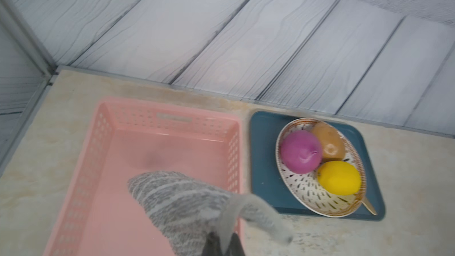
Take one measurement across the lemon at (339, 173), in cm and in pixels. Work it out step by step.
True size ≈ 6.1 cm
Edges: (339, 161), (339, 194)
Size in pixels = 194 - 161 = 33 px
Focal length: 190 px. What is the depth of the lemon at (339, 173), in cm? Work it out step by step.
Distance from the camera = focal length · true size / size in pixels = 190 · 6.1 / 33 = 35.1 cm
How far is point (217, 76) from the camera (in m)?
0.467
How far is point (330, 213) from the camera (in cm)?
35.2
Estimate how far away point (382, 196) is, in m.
0.423
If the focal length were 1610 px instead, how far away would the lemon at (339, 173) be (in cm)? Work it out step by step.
Distance from the camera = focal length · true size / size in pixels = 1610 · 6.1 / 33 = 297.6 cm
